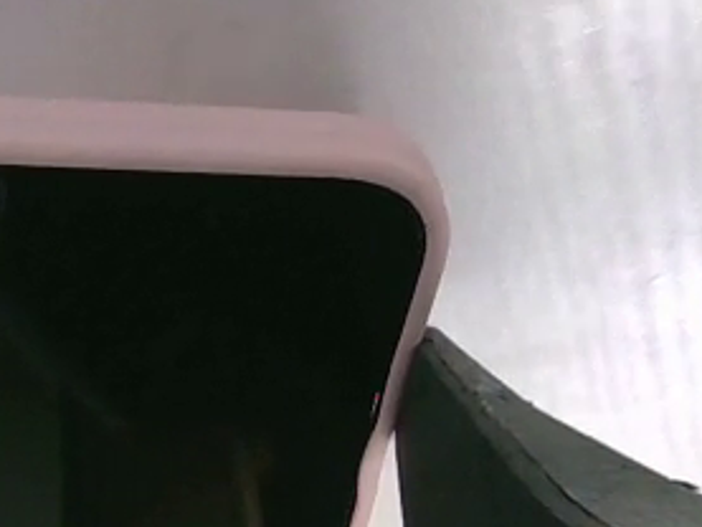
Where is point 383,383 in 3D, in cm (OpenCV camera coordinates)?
(0.4, 1.7, 14.3)

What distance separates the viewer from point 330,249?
0.419 feet

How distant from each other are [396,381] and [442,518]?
0.084 feet

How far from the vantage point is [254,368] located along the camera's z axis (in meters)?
0.139

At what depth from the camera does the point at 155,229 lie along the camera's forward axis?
0.124 m

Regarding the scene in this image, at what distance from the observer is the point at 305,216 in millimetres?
125

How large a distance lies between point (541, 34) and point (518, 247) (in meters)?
0.035

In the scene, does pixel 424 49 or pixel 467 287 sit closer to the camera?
pixel 424 49

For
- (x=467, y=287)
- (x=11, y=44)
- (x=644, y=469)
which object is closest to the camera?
(x=644, y=469)

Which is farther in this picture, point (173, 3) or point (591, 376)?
point (591, 376)

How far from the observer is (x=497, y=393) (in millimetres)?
118

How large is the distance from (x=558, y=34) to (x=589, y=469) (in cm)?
6.7

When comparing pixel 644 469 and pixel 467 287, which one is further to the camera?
pixel 467 287

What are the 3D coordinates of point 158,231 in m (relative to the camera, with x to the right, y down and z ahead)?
(-0.024, -0.004, 0.124)

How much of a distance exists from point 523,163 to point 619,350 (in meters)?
0.040

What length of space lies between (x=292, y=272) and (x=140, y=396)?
3.1 cm

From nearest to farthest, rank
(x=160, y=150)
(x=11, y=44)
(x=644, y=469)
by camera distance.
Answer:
(x=644, y=469), (x=160, y=150), (x=11, y=44)

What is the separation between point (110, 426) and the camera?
14.4cm

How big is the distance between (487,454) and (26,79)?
8.6 cm

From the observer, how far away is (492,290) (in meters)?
0.165

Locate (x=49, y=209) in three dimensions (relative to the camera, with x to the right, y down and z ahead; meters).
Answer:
(-0.038, -0.007, 0.121)

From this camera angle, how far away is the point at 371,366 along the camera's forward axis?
141mm

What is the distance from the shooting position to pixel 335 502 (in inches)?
6.23
